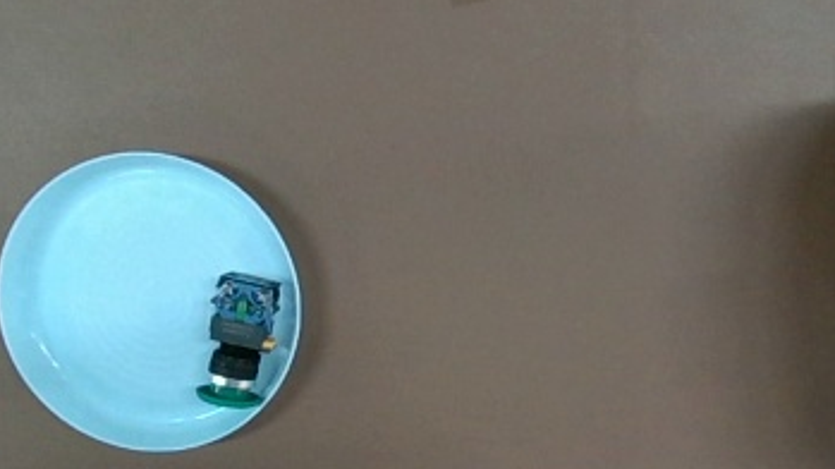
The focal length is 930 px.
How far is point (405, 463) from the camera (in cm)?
59.5
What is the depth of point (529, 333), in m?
0.582
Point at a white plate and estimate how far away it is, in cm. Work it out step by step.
Pixel: (116, 254)
Opposite edges: (46, 404), (250, 200)
Size in pixels = sqrt((250 - 46)^2 + (404 - 200)^2) = 288 px
Physical size ≈ 18.2 cm
Distance from the camera = focal length * physical size / size in pixels = 930 * 18.2 / 288 = 58.8 cm
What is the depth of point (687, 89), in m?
0.557
